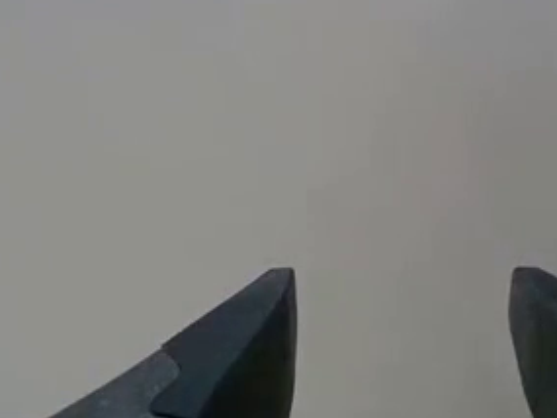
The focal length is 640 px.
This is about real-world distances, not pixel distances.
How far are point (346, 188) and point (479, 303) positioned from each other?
7.7 cm

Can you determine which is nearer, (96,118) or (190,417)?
(190,417)

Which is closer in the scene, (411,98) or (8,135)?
(411,98)

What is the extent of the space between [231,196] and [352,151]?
59 mm

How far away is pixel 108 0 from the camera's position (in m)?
0.355

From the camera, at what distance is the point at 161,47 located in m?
0.335

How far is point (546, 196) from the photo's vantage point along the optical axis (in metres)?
0.265

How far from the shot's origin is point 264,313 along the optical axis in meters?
0.087

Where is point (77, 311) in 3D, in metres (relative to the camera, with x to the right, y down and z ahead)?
(-0.085, 0.043, 0.280)

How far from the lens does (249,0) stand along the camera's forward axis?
13.35 inches

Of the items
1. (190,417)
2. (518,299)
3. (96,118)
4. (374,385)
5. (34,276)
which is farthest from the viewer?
(96,118)

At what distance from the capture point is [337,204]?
280 mm

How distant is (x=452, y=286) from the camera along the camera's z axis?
0.841 feet

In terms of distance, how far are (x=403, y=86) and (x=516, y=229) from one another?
8.8 centimetres

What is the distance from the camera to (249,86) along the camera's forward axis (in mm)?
315

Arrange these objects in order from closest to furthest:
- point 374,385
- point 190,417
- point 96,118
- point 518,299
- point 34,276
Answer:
1. point 190,417
2. point 518,299
3. point 374,385
4. point 34,276
5. point 96,118

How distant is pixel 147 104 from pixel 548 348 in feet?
0.871

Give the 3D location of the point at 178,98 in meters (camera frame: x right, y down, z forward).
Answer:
(-0.049, -0.055, 0.319)

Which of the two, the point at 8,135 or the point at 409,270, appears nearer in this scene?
the point at 409,270

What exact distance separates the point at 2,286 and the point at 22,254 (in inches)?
0.61

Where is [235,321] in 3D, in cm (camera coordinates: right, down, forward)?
(-0.5, 1.5, 8.6)

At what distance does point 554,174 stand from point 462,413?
4.37 inches

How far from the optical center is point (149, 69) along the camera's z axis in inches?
13.00
